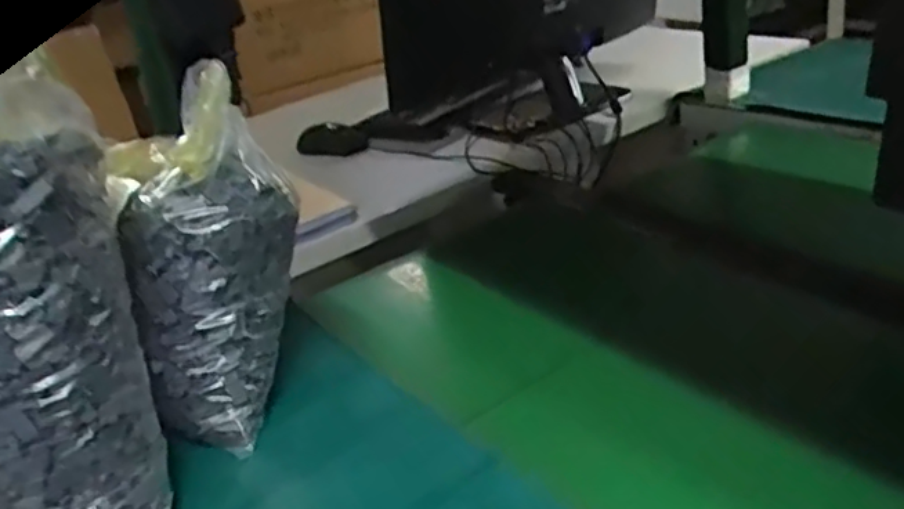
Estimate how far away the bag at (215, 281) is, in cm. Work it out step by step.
Edge pixels: (187, 68), (258, 433)
Physical size: about 24.5 cm
Size in pixels = sqrt((258 - 187)^2 + (433 - 68)^2) = 372 px
Focal length: about 780 px
Distance = focal length * physical size / size in pixels = 780 * 24.5 / 372 = 51.4 cm
